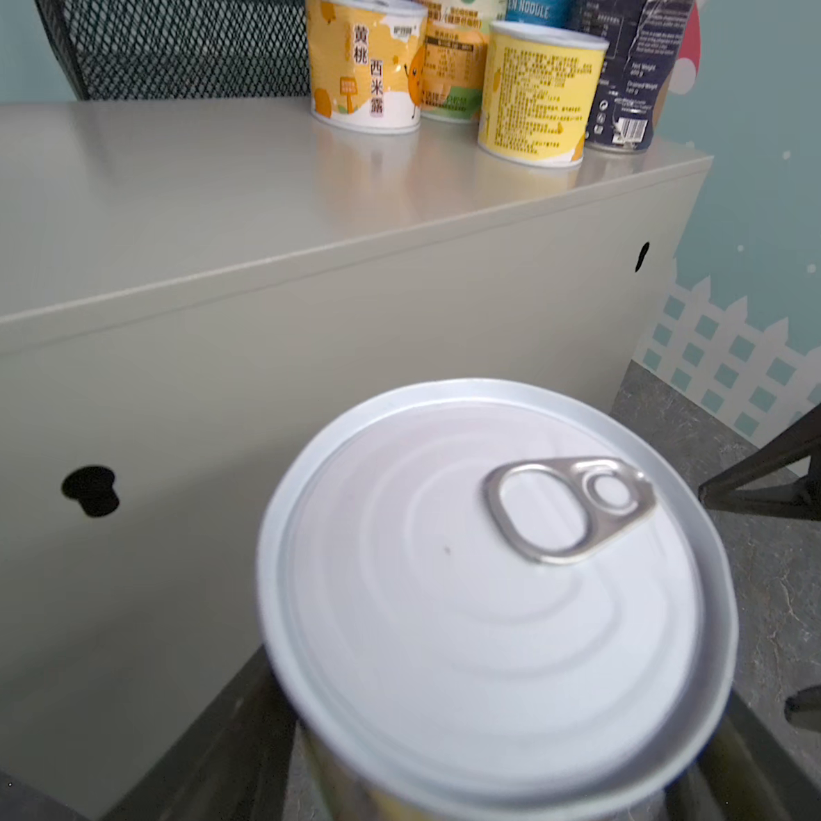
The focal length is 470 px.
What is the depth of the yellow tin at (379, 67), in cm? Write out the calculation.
Actual span ≈ 7.0 cm
Endpoints: (309, 67), (422, 67)
Span in pixels = 422 − 309 = 113 px
Depth = focal length × actual span / span in pixels = 470 × 7.0 / 113 = 29.1 cm
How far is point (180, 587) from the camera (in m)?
0.22
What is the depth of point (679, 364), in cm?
79.1
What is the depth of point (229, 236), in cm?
17.3
